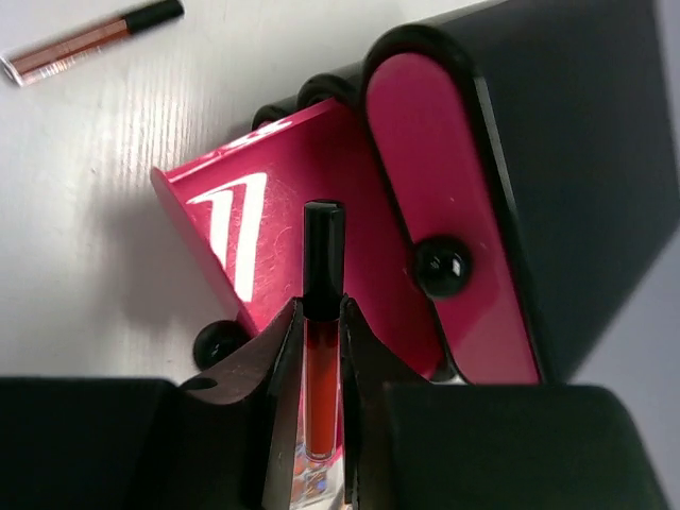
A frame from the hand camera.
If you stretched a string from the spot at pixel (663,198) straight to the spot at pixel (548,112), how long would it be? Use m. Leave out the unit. 0.140
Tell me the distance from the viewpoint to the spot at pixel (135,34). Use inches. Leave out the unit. 9.5
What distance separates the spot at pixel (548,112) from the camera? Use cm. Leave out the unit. 17.5
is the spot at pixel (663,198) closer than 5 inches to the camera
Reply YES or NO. NO
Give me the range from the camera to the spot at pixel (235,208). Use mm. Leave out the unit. 211
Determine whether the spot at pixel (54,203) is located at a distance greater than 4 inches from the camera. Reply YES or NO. YES
